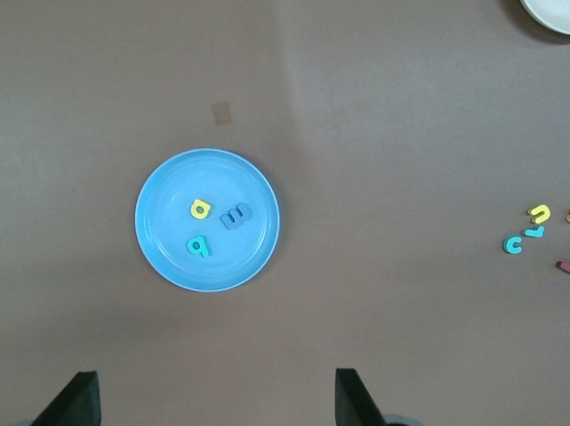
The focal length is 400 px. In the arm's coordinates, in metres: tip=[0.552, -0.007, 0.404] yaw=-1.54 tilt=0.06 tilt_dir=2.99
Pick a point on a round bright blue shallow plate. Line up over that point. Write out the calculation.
Round bright blue shallow plate: pixel (214, 176)
Spot straight below the gripper: (240, 229)
Error right in the image ≈ -0.034 m
Error up in the image ≈ 0.075 m
Image right, in the arm's axes = (cos(yaw), sin(yaw)) = (cos(-1.54), sin(-1.54)) = (0.031, -1.000)
Image up, in the arm's axes = (-sin(yaw), cos(yaw)) = (1.000, 0.031)
Move = error right × image right + error up × image up = -0.034 × (0.031, -1.000) + 0.075 × (1.000, 0.031) = (0.074, 0.036) m
New position = tip + move = (0.552, -0.007) + (0.074, 0.036) = (0.626, 0.029) m
Distance to move = √(0.074² + 0.036²) = 0.082 m
Lined up before the move (within 0.02 m)? 0.082 ≥ 0.02, so no
